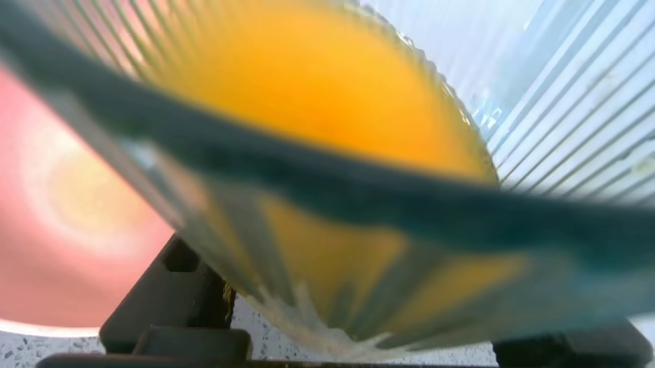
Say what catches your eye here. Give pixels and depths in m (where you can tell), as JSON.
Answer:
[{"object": "cup", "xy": [338, 225]}, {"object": "bowl", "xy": [61, 225], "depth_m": 0.161}]

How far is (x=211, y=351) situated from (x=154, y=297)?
0.020 metres

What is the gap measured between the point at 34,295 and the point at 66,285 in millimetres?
15

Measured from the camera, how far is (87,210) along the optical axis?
171 millimetres

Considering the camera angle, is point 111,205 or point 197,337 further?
point 111,205

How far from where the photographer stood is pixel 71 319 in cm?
12.1

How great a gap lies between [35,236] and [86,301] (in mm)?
46

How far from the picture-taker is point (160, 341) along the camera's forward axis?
0.198 feet

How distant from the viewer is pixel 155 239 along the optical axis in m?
0.184

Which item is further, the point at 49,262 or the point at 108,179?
the point at 108,179

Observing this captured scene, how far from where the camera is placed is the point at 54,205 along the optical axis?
16.3cm

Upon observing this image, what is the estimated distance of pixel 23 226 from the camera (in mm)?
151

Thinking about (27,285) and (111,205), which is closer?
(27,285)

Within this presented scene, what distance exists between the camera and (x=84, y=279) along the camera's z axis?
150mm

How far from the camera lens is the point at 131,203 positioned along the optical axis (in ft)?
0.606

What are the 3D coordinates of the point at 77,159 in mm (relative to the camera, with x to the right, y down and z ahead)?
(-133, -15, 176)

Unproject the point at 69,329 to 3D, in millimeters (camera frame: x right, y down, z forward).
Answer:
(-90, 50, 115)

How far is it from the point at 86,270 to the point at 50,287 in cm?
2.0
